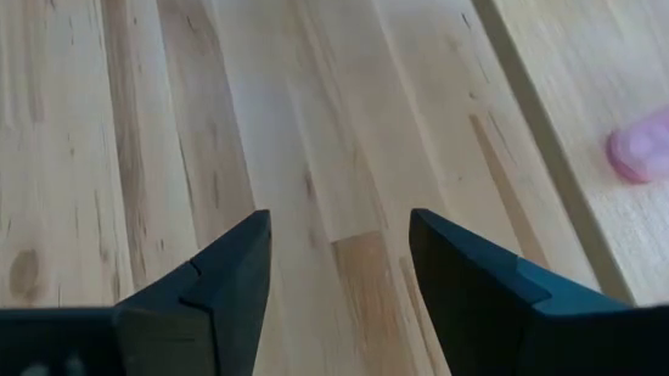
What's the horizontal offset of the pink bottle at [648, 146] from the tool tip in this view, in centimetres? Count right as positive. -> 12.0
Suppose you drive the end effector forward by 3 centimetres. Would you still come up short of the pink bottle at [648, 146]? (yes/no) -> yes
